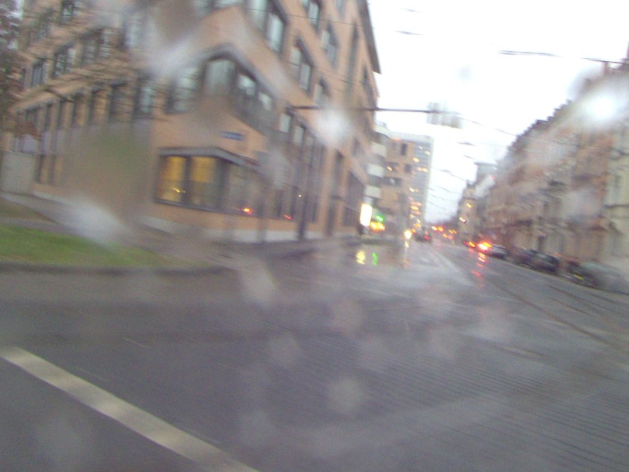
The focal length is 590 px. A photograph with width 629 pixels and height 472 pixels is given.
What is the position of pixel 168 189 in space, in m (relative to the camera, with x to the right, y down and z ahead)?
(-5.89, -1.80, 24.48)

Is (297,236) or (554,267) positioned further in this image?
(554,267)

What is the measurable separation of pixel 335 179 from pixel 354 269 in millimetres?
33648

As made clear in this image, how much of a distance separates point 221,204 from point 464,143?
28778 mm

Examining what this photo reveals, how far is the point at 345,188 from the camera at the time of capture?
5705cm

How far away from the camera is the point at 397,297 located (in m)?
13.6

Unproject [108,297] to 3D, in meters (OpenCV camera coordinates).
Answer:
(-2.95, 0.85, 8.75)

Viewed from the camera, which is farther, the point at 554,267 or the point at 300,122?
the point at 554,267

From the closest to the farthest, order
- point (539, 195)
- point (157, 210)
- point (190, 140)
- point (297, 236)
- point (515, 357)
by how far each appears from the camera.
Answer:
point (515, 357) → point (190, 140) → point (157, 210) → point (297, 236) → point (539, 195)

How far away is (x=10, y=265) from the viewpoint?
11.3m

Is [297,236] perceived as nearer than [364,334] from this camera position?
No

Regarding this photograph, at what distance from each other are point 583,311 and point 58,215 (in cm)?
1998

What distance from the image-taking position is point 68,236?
16524 mm

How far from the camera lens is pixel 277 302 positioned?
1039cm

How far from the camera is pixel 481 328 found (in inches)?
408

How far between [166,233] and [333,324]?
1532 centimetres

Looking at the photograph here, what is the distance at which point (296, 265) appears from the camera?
1950cm

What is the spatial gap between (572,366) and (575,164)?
178ft

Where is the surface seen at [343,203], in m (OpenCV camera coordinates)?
(2.82, -3.10, 57.08)

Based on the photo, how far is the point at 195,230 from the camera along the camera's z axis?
2153cm

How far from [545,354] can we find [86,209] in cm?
2753

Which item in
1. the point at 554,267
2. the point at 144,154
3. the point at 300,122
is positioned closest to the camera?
the point at 144,154

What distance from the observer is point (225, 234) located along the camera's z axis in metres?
22.9
